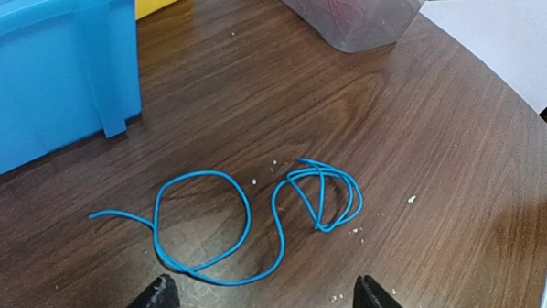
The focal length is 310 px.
Where would you grab the blue plastic bin at (49, 61), its right or left side, to pull it out toward the nearest side edge of the image?
left
With the camera held level facing south, which way from centre lies the blue plastic bin at (49, 61), east or west?
east
